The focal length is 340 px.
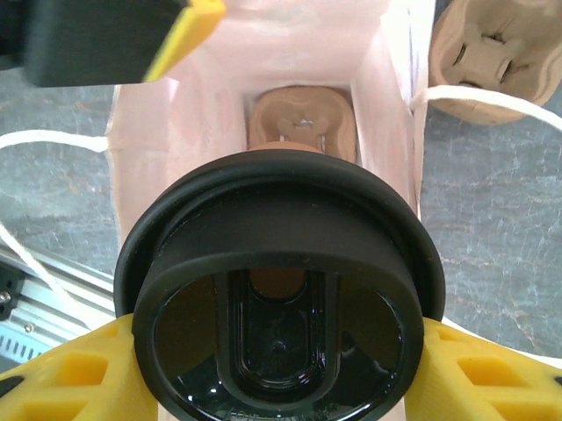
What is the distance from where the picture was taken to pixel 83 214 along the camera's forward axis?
1.385 feet

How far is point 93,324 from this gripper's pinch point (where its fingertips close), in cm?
43.2

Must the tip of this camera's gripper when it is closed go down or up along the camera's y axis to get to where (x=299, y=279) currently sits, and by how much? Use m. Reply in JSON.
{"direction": "up", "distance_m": 0.018}

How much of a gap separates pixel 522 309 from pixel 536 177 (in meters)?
0.146

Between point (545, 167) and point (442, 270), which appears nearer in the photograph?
point (442, 270)

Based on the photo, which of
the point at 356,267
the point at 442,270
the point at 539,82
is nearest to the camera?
the point at 356,267

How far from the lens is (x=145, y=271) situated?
92 millimetres

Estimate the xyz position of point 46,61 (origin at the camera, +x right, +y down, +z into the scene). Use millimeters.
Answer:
(-71, -43, 101)

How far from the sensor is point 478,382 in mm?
61

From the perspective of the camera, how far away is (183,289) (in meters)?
0.075

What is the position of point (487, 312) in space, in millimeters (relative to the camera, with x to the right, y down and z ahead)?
(227, 118, 380)

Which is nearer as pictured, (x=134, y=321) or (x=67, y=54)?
(x=134, y=321)

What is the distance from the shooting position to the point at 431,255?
0.285 ft

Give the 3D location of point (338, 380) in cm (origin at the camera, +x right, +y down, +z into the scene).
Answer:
(1.4, 4.4, 8.8)

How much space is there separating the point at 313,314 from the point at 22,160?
19.12 inches

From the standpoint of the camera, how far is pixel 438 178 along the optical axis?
0.376 metres

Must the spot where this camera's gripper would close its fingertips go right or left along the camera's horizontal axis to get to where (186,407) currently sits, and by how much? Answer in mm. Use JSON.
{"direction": "left", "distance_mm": 25}

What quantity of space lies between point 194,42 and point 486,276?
1.269 feet

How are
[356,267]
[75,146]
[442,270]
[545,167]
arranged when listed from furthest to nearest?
[75,146], [545,167], [442,270], [356,267]

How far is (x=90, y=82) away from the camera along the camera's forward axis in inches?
4.50

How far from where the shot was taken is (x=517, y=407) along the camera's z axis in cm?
5.5

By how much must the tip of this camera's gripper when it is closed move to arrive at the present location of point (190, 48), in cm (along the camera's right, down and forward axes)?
(-3.4, -9.3, 3.0)

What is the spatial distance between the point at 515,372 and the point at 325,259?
46 mm

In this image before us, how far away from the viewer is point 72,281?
0.431 meters

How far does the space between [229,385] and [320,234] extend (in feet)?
0.154

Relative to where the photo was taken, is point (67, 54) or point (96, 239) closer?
point (67, 54)

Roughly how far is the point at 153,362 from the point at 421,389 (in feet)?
0.212
